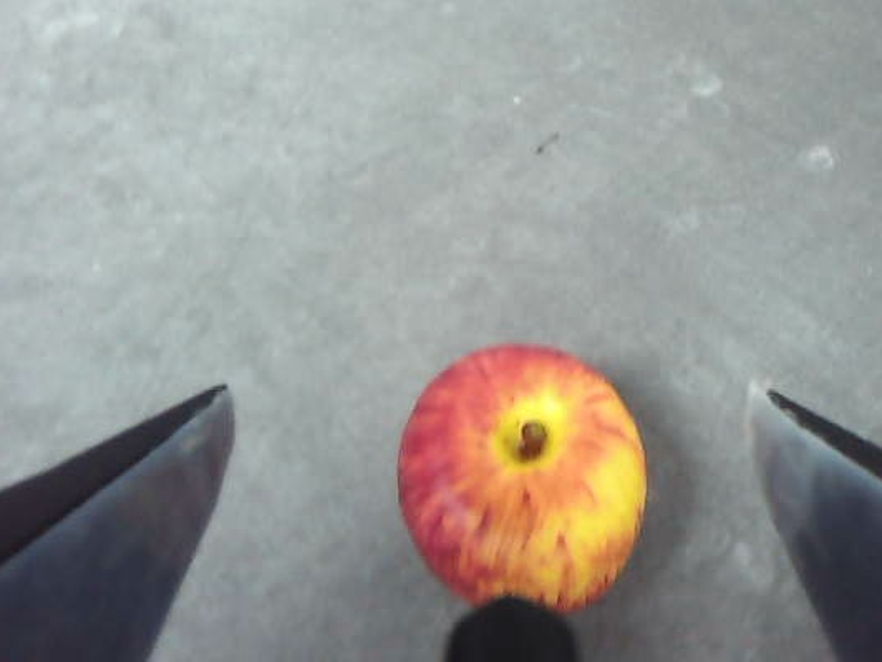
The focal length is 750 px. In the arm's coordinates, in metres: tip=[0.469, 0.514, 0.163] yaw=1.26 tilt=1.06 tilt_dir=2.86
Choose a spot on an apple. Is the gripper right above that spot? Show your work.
Apple: pixel (523, 472)
Going straight down, the gripper lands at: (506, 541)
Error right in the image ≈ 0.004 m
Error up in the image ≈ 0.016 m
Image right, in the arm's axes = (cos(yaw), sin(yaw)) = (cos(1.26), sin(1.26)) = (0.306, 0.952)
Image up, in the arm's axes = (-sin(yaw), cos(yaw)) = (-0.952, 0.306)
Move = error right × image right + error up × image up = 0.004 × (0.306, 0.952) + 0.016 × (-0.952, 0.306) = (-0.014, 0.009) m
New position = tip + move = (0.469, 0.514) + (-0.014, 0.009) = (0.455, 0.523) m
Length of the move = √((-0.014)² + 0.009²) = 0.017 m
Lined up (within 0.02 m)? 0.017 < 0.02, so yes
